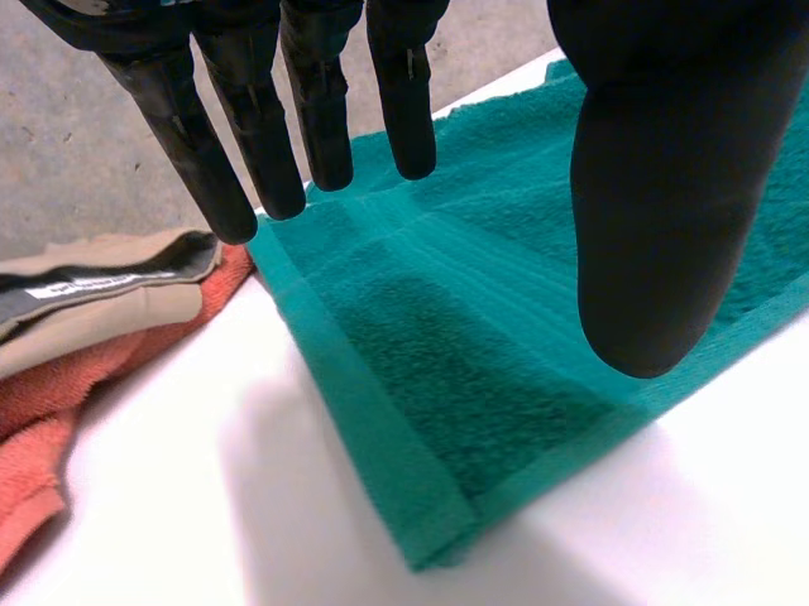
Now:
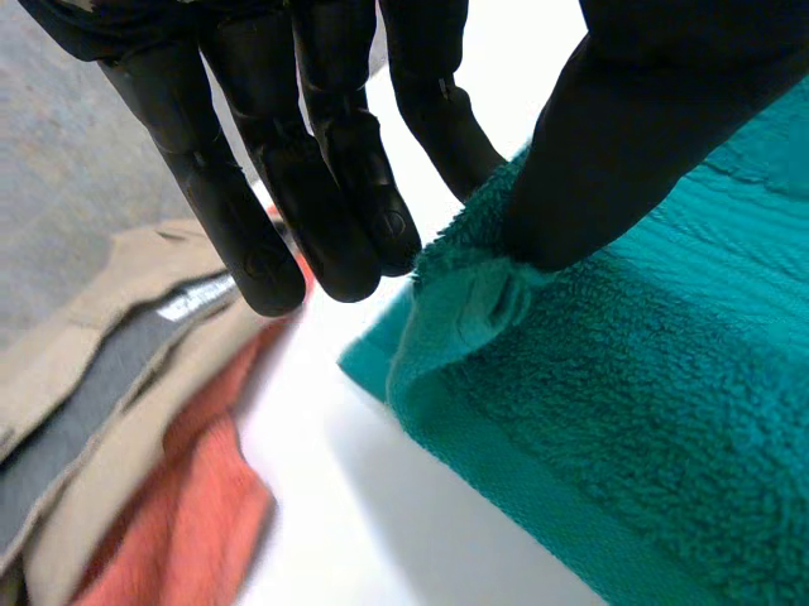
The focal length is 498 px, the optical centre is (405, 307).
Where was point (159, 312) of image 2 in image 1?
[28, 290]
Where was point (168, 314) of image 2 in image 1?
[36, 293]
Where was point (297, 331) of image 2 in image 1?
[186, 346]
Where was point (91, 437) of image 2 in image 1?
out of view
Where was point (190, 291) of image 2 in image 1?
[77, 279]
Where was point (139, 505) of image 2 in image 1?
out of view
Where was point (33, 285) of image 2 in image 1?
out of view
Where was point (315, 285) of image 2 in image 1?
[224, 307]
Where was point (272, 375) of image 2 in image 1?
[140, 386]
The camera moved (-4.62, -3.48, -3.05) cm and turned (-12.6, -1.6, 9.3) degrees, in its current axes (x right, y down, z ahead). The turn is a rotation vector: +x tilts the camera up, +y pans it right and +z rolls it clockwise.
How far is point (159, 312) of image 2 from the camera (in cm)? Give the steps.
Match in image 1: (28, 290)
Lens distortion: small
With the camera's turn undone = (28, 290) rotated by (12.6, 1.6, -9.3) degrees = (36, 241)
Shift in x = 36 - 159 = -123 px
Pixels from centre = 36 - 405 = -369 px
Depth = (focal length * move right - pixels from centre * move ahead) / shift = (498 * (-4.62) - (-369) * (-3.05)) / (-123) = (-2300.76 - 1125.45) / (-123) = -3426.21 / (-123) = 27.9 cm
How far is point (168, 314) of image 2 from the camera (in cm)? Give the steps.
Match in image 1: (36, 293)
Lens distortion: small
With the camera's turn undone = (36, 293) rotated by (12.6, 1.6, -9.3) degrees = (45, 242)
Shift in x = 45 - 168 = -123 px
Pixels from centre = 45 - 405 = -360 px
Depth = (focal length * move right - pixels from centre * move ahead) / shift = (498 * (-4.62) - (-360) * (-3.05)) / (-123) = (-2300.76 - 1098) / (-123) = -3398.76 / (-123) = 27.6 cm
